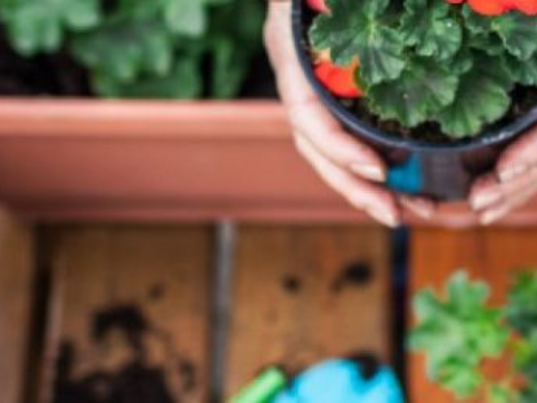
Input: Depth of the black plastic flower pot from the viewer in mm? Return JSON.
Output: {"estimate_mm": 775}
